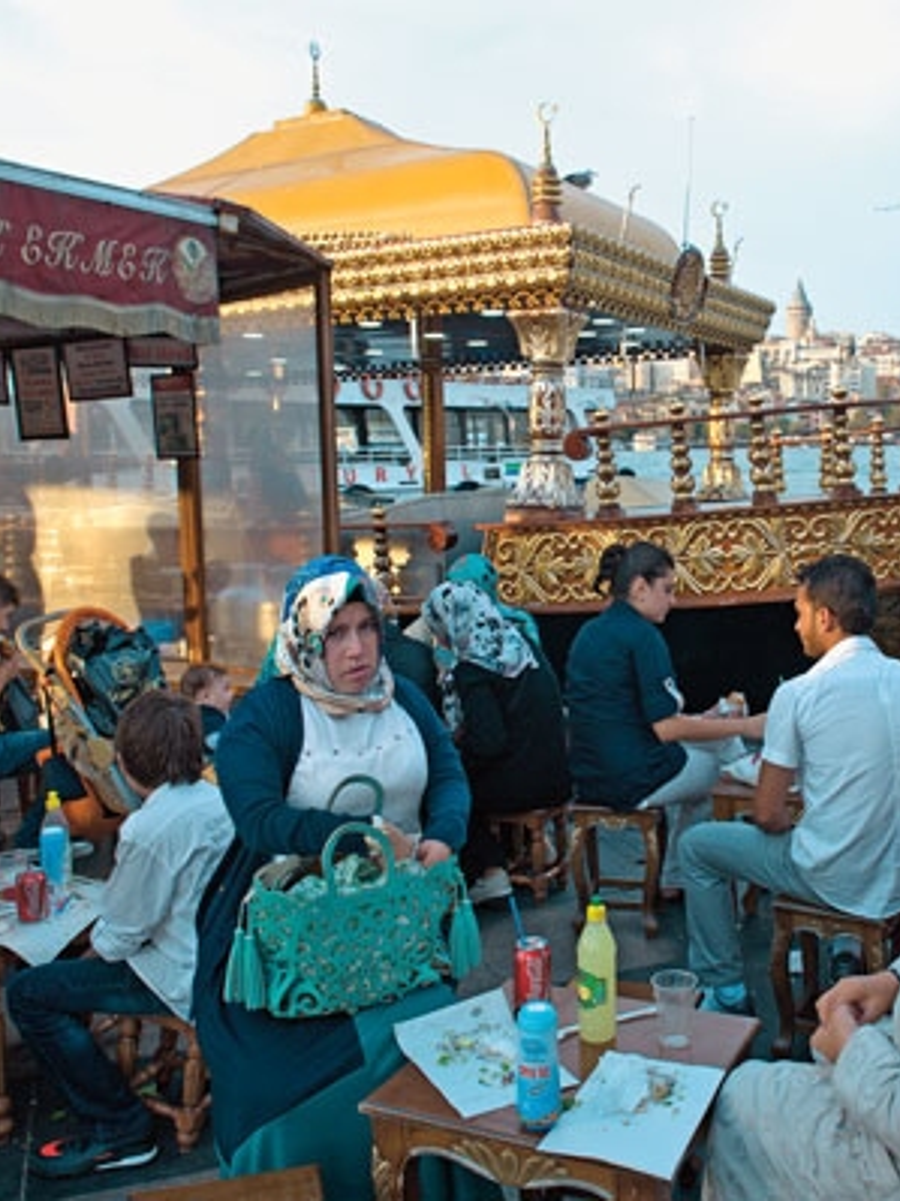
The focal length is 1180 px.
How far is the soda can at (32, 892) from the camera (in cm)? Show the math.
Opposite edges: (31, 867), (31, 923)
Actual size: about 17.0 cm
Apparent size = 923 - 867 = 56 px
Depth = focal length * actual size / apparent size = 1180 * 17.0 / 56 = 358.2 cm
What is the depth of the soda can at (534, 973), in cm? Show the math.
Opposite edges: (532, 934), (532, 1001)
Actual size: about 14.7 cm
Apparent size = 1001 - 934 = 67 px
Depth = focal length * actual size / apparent size = 1180 * 14.7 / 67 = 258.9 cm
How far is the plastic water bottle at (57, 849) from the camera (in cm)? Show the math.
Opposite edges: (55, 792), (55, 907)
Actual size: about 37.6 cm
Apparent size = 907 - 792 = 115 px
Depth = focal length * actual size / apparent size = 1180 * 37.6 / 115 = 385.8 cm
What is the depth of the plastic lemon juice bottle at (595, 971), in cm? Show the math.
Opposite edges: (595, 897), (595, 1046)
Actual size: about 31.3 cm
Apparent size = 1046 - 897 = 149 px
Depth = focal length * actual size / apparent size = 1180 * 31.3 / 149 = 247.9 cm
